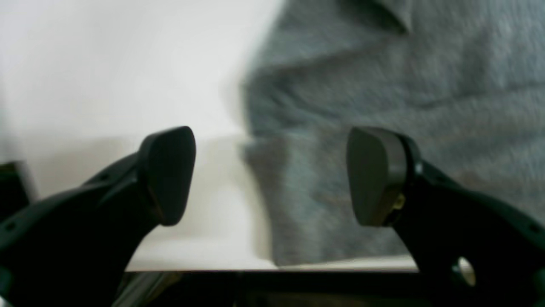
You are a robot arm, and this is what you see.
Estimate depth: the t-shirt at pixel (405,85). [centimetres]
15.3 centimetres

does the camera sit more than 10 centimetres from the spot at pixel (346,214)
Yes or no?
yes

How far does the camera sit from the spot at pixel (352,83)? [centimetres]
15.9 centimetres

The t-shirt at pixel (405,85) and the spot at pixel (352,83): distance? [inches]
1.3 inches

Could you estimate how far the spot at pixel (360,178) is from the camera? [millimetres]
87 millimetres

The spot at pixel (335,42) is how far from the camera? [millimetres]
155 millimetres

